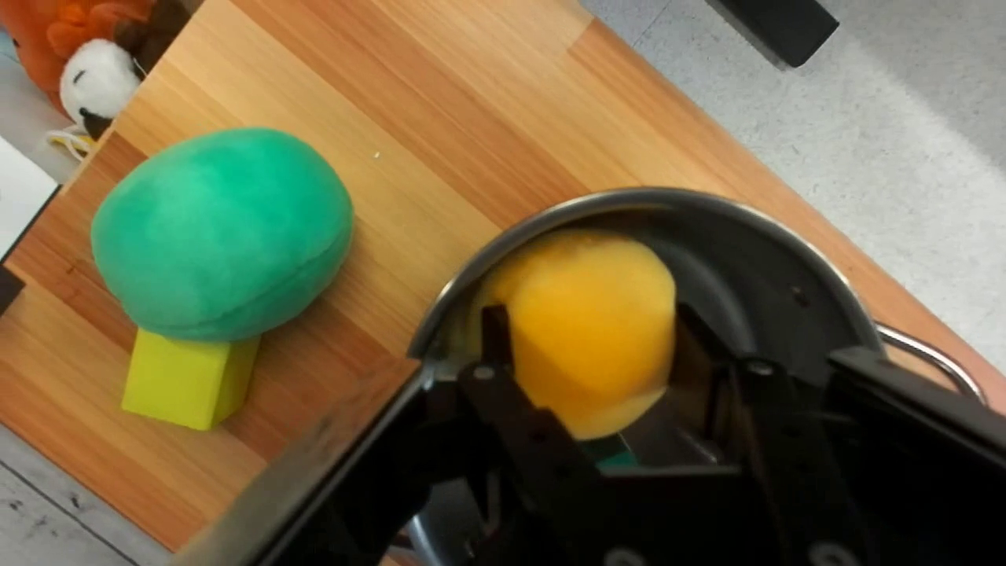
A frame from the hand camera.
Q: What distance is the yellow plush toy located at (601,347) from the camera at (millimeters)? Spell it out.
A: one hundred fifty-five millimetres
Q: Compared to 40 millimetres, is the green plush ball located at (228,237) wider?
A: yep
